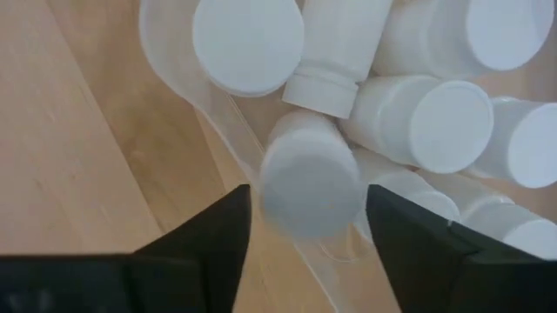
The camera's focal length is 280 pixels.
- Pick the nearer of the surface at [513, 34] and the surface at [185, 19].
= surface at [513, 34]
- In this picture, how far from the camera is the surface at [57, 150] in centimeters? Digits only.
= 15.9
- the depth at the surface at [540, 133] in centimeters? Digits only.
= 11.8
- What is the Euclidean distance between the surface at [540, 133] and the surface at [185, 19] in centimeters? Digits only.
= 17.7
